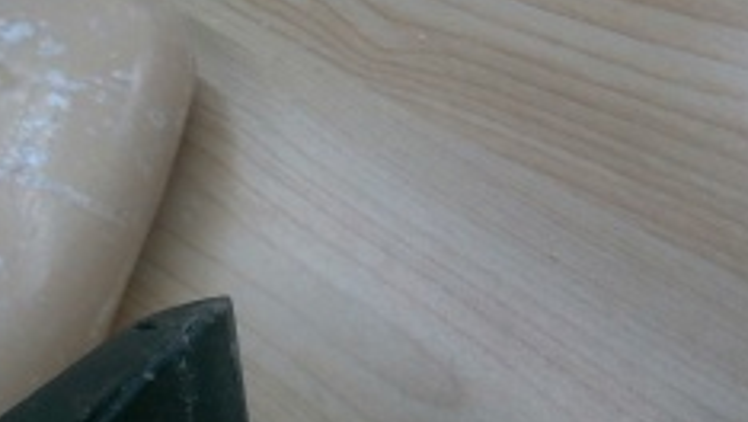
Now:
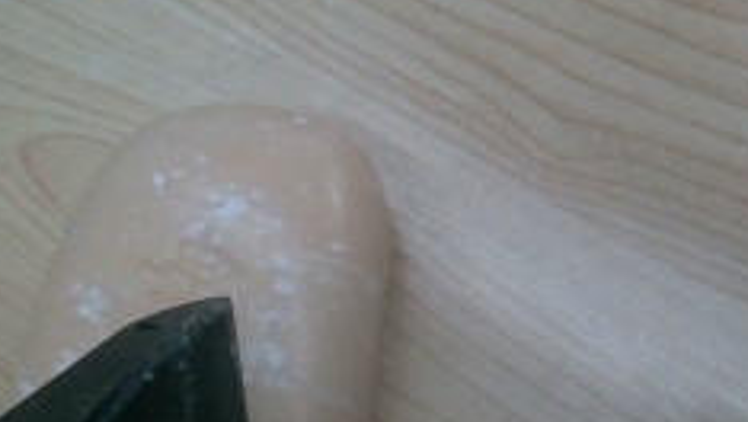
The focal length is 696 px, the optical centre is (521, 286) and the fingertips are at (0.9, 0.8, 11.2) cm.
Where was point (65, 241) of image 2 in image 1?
out of view
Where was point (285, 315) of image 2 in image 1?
[52, 125]
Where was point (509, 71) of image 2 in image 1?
out of view
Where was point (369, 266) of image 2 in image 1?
[154, 100]
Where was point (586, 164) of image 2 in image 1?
[406, 57]
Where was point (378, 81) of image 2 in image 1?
out of view
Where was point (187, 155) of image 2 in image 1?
out of view
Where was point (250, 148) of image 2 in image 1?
out of view
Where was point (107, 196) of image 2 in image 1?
out of view
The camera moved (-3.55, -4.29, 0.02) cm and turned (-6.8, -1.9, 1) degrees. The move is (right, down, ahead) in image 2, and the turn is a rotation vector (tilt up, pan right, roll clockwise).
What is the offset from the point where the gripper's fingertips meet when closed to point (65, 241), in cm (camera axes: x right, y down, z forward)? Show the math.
Same point in image 1: out of view, so can't triangulate
Depth ≈ 11.9 cm
Right of the camera = (x - centre x) * depth / focal length = (65 - 521) * 11.9 / 696 = -7.8 cm
Down from the camera = (y - centre y) * depth / focal length = (241 - 286) * 11.9 / 696 = -0.8 cm
Offset = (right, down, depth) - fingertips = (-7.8, -0.8, 11.9) - (0.9, 0.8, 11.2) = (-8.7, -1.6, 0.7) cm
Would closing now pinch that exact spot? no
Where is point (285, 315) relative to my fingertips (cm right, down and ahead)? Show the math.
Same point in image 1: (52, 125)
Lens distortion: small
With the camera's turn undone = (52, 125) rotated by (6.8, 1.9, -1) degrees = (66, 48)
Parallax in y = 48 - 315 = -267 px
Pixels from centre = 48 - 286 = -238 px
Depth = (focal length * move down - pixels from centre * move ahead) / parallax = (696 * (-4.29) - (-238) * 0.02) / (-267) = (-2985.84 - (-4.76)) / (-267) = -2981.08 / (-267) = 11.2 cm
Right of the camera = (x - centre x) * depth / focal length = (285 - 521) * 11.2 / 696 = -3.8 cm
Down from the camera = (y - centre y) * depth / focal length = (315 - 286) * 11.2 / 696 = 0.5 cm
Offset = (right, down, depth) - fingertips = (-3.8, 0.5, 11.2) - (0.9, 0.8, 11.2) = (-4.7, -0.3, 0.0) cm
Would closing now pinch that exact spot? maybe
